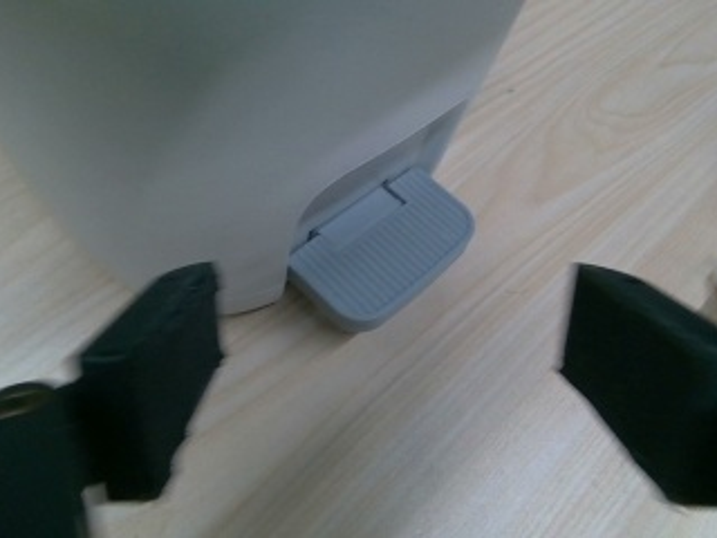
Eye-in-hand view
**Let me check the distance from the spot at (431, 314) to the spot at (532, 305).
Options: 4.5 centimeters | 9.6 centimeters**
4.5 centimeters

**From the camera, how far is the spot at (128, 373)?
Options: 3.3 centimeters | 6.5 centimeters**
6.5 centimeters

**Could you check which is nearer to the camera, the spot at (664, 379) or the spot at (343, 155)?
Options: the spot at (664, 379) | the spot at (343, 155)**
the spot at (664, 379)

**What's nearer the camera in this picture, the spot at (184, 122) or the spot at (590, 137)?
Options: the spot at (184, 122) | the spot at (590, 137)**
the spot at (184, 122)

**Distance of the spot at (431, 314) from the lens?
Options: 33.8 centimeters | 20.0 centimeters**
20.0 centimeters

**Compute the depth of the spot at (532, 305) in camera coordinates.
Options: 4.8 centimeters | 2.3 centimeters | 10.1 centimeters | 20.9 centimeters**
20.9 centimeters

